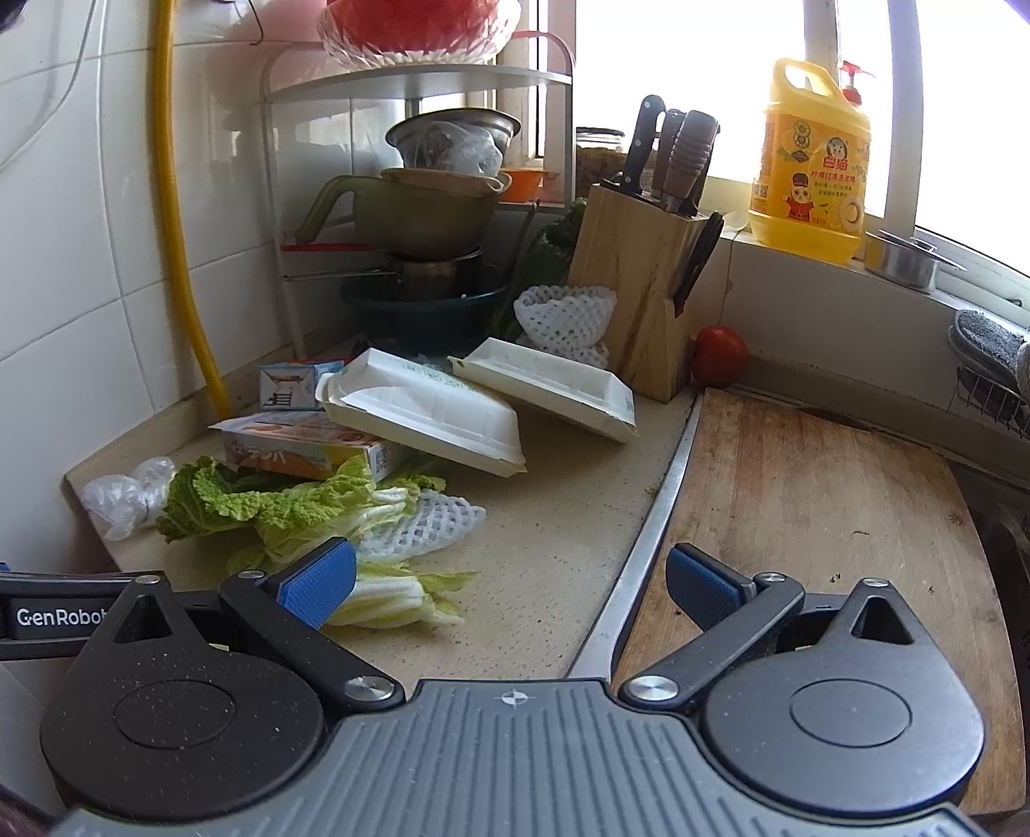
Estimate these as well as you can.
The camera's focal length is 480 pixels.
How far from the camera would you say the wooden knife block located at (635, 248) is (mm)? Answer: 418 millimetres
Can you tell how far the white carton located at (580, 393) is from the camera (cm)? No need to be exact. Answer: 35 centimetres
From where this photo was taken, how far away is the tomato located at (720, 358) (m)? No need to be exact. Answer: 0.47 metres
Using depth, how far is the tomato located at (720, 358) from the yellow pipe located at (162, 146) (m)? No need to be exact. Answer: 0.59 metres
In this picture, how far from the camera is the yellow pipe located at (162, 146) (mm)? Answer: 280 millimetres
